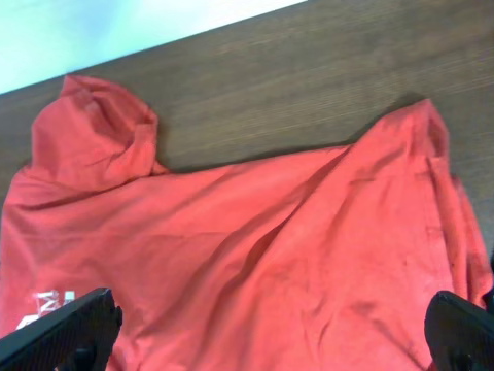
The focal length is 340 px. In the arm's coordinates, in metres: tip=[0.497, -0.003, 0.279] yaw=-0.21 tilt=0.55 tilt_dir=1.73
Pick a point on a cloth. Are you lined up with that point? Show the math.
Cloth: pixel (276, 261)
Where the gripper would land: (327, 237)
Error right in the image ≈ -0.058 m
Error up in the image ≈ -0.028 m
Image right, in the arm's axes = (cos(yaw), sin(yaw)) = (cos(-0.21), sin(-0.21)) = (0.978, -0.208)
Image up, in the arm's axes = (-sin(yaw), cos(yaw)) = (0.208, 0.978)
Move = error right × image right + error up × image up = -0.058 × (0.978, -0.208) + (-0.028) × (0.208, 0.978) = (-0.063, -0.015) m
Target = tip + move = (0.497, -0.003) + (-0.063, -0.015) = (0.434, -0.018) m
Length of the move = √((-0.063)² + (-0.015)²) = 0.065 m
Lined up (within 0.02 m)? 0.065 ≥ 0.02, so no
